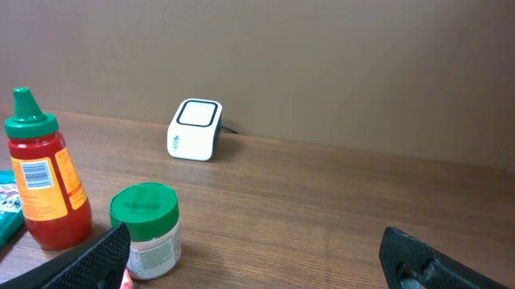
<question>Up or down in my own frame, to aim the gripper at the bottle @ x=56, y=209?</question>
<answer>It's down in the gripper's frame.</answer>
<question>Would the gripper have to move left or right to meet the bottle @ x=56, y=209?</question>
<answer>From what I can see, left.</answer>
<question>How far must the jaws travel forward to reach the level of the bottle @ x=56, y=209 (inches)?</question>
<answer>5.7 in forward.</answer>
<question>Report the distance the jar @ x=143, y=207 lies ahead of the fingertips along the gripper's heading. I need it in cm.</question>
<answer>Roughly 13.2 cm.</answer>
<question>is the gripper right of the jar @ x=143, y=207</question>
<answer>Yes</answer>
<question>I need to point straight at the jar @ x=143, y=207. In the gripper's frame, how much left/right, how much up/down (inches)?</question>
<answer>Move 4.3 in left and 3.6 in down.</answer>
